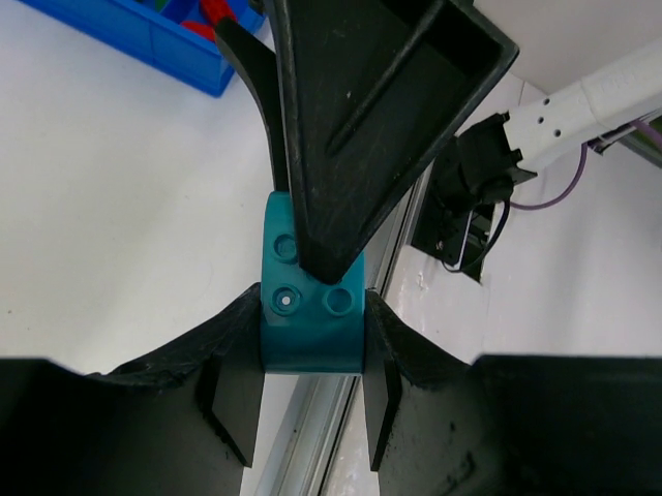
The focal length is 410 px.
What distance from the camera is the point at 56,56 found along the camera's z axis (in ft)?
1.496

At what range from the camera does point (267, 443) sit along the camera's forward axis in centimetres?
41.3

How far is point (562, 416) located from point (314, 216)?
8.7 centimetres

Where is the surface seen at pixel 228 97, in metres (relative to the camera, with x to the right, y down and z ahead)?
(-0.130, -0.195, 0.512)

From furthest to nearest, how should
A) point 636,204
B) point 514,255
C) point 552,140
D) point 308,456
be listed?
point 636,204, point 514,255, point 308,456, point 552,140

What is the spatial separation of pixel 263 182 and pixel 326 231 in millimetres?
399

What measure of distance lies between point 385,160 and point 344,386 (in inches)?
15.41

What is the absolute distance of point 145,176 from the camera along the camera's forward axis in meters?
0.449

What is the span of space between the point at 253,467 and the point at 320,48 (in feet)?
1.331

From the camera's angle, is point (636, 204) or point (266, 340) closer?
point (266, 340)

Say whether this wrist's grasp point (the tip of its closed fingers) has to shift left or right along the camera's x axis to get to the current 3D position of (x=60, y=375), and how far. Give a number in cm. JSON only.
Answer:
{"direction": "left", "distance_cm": 2.1}

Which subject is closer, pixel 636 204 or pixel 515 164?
pixel 515 164

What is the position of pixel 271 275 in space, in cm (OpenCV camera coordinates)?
(-1.8, 0.7, 12.5)

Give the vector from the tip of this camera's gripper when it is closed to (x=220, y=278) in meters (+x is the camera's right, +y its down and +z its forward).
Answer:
(-0.114, 0.013, 0.295)

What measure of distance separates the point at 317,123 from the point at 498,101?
658 millimetres

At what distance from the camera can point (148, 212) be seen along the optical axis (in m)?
0.439

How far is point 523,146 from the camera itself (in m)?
0.422

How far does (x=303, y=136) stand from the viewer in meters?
0.110

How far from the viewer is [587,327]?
603mm

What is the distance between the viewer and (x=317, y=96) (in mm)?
111

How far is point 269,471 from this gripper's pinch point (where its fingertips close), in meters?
0.335

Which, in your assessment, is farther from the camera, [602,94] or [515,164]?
[515,164]

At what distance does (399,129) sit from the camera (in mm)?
113

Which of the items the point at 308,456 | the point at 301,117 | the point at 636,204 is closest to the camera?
the point at 301,117

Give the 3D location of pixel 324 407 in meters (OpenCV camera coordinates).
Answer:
(-0.007, 0.172, 0.448)

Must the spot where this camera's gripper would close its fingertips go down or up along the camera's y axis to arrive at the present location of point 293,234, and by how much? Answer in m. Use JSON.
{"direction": "up", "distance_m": 0.022}

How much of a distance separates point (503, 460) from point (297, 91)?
98 mm
